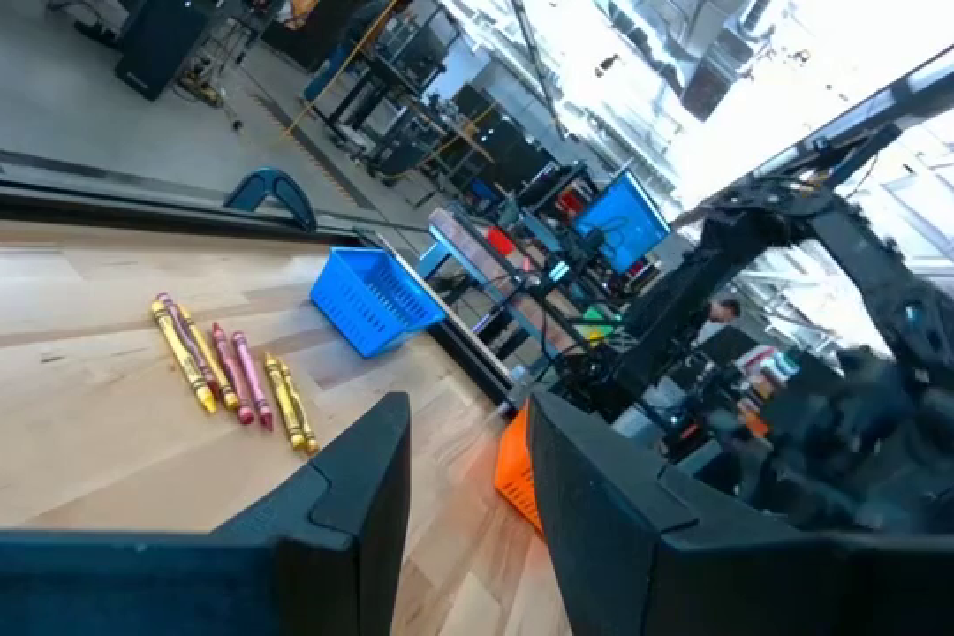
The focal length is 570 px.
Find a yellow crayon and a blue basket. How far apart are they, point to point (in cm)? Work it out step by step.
Yellow crayon: pixel (163, 317), depth: about 37.6 cm
Blue basket: pixel (368, 294), depth: about 54.7 cm
Offset across the image: about 12.1 cm
Depth offset = 54.7 - 37.6 = 17.1 cm
Straight-line distance = sqrt(offset across the image^2 + depth offset^2) = sqrt(12.1^2 + 17.1^2) = 20.9 cm
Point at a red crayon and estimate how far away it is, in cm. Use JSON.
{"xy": [227, 354], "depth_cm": 39.7}
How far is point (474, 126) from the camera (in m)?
4.43
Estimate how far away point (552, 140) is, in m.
4.35
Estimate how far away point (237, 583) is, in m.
0.03
